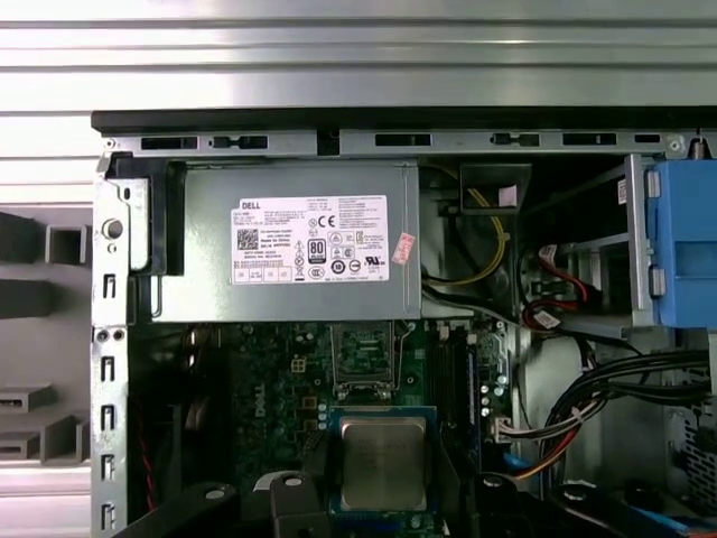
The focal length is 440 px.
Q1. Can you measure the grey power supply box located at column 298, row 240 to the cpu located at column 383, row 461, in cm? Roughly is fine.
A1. Approx. 11 centimetres

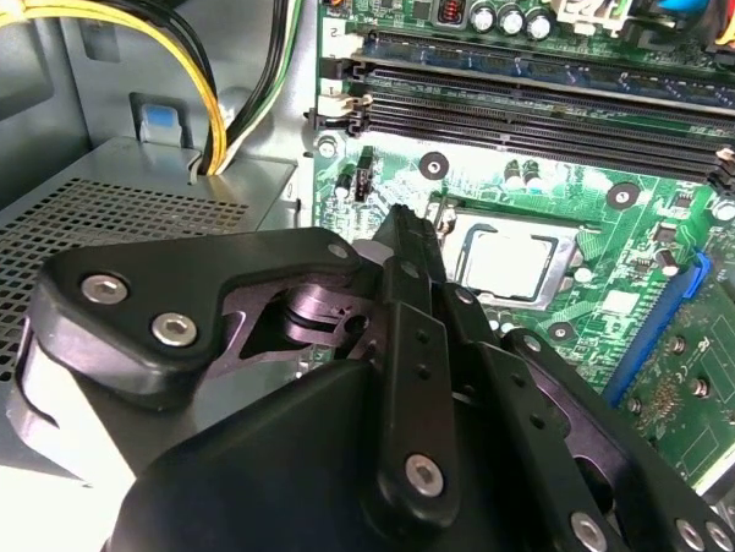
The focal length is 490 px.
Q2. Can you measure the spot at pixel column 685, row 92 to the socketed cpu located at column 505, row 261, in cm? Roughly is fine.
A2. Approx. 9 centimetres

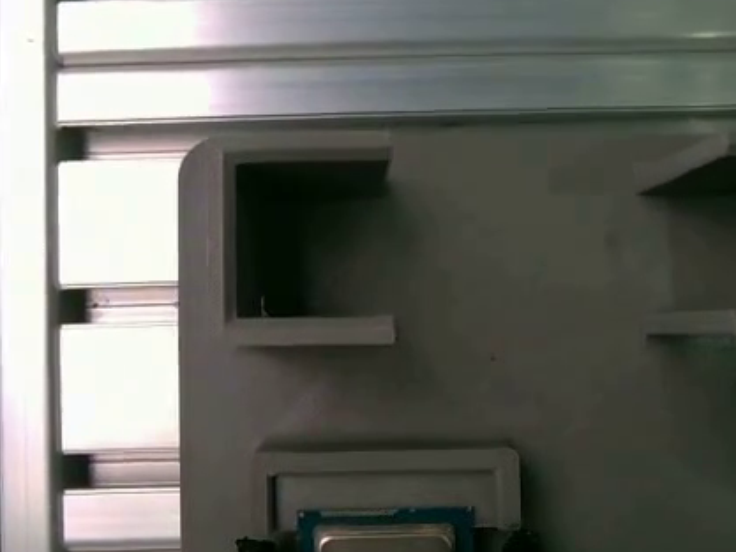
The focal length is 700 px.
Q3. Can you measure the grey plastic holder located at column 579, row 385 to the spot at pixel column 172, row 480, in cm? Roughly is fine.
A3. Approx. 10 centimetres

